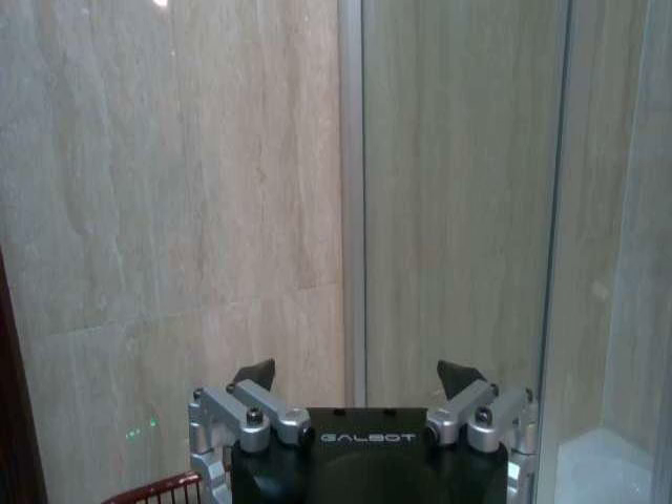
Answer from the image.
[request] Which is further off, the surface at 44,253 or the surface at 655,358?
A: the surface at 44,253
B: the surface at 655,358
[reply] A
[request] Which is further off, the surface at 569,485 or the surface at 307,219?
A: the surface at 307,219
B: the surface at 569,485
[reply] A
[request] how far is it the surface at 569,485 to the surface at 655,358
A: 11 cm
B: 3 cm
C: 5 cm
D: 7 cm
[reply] A
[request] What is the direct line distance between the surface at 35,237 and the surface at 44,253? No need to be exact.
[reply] 2 cm
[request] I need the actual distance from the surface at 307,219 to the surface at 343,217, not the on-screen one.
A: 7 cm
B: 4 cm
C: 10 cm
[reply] A
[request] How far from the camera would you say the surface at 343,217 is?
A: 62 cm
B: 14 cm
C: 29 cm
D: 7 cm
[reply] A
